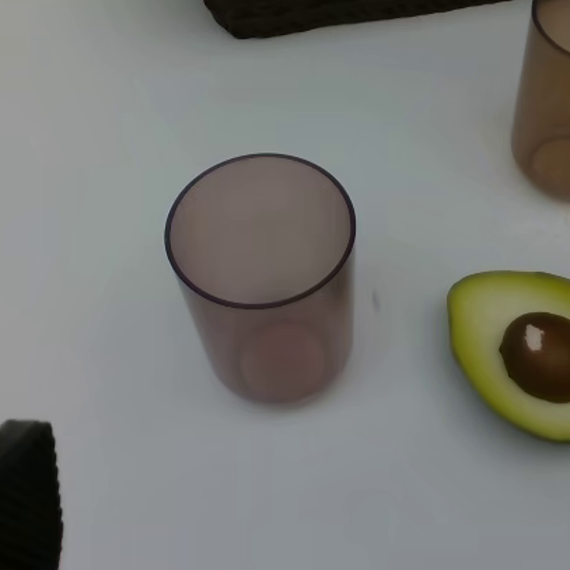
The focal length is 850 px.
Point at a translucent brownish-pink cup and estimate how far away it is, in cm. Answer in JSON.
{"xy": [259, 230], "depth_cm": 37.3}
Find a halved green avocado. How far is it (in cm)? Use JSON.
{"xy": [555, 359], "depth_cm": 33.9}
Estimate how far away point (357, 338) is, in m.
0.401
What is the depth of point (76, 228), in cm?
44.7
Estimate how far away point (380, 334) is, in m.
0.402
